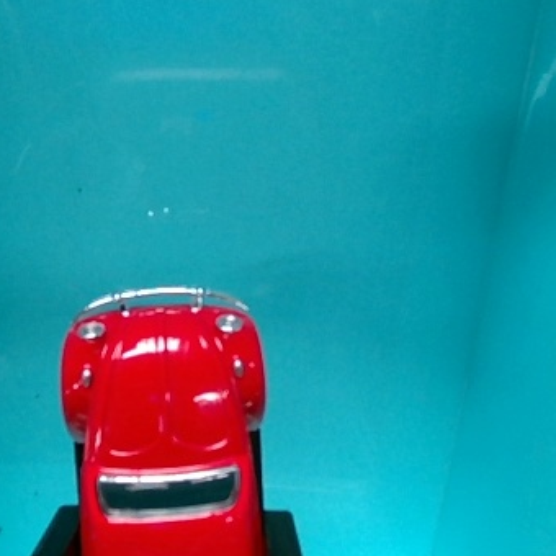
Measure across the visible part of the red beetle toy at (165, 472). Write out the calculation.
True size ~ 3.7 cm
Edges: (78, 481), (259, 463)
Size in the image = sqrt((259 - 78)**2 + (481 - 463)**2) = 182 px
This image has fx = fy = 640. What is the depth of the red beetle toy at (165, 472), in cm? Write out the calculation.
Depth = focal length * true size / size in the image = 640 * 3.7 / 182 = 13.0 cm
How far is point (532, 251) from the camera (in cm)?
19.3
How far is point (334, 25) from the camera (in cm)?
18.2
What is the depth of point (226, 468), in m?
0.126
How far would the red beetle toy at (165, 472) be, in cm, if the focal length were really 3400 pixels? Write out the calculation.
Depth = focal length * true size / size in the image = 3400 * 3.7 / 182 = 69.1 cm
